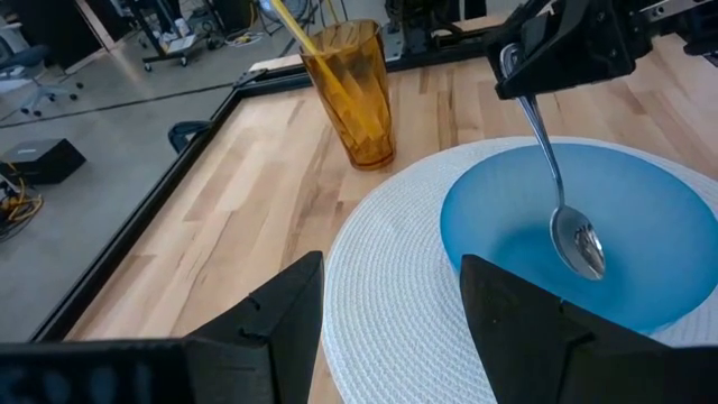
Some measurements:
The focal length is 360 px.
Which side of the image centre has room free of the bowl @ (628,225), right or left?
A) left
B) right
A) left
Which side, left or right, should the arm veer to deliberately nudge the spoon @ (567,213)?
A) right
B) left
A) right
